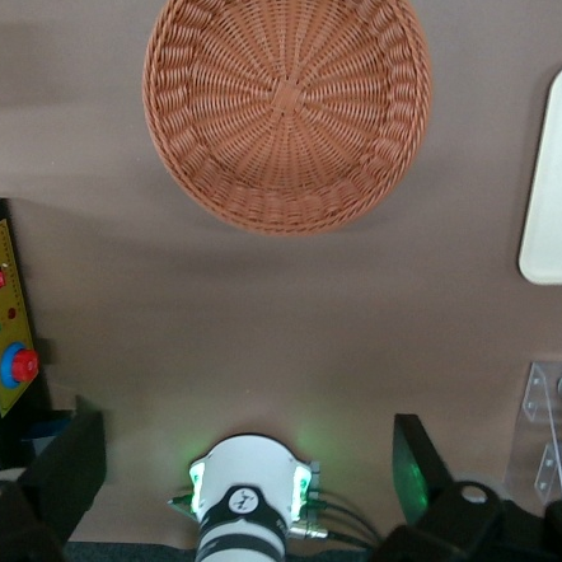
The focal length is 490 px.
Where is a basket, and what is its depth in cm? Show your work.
Pixel: (287, 78)
Edges: (144, 93), (430, 93)
Apparent size = 430 - 144 = 286 px
True size ~ 28.9 cm
Depth = focal length * true size / apparent size = 490 * 28.9 / 286 = 49.5 cm
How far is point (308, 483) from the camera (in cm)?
76.7
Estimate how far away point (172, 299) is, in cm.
65.9
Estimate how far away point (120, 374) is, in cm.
71.1
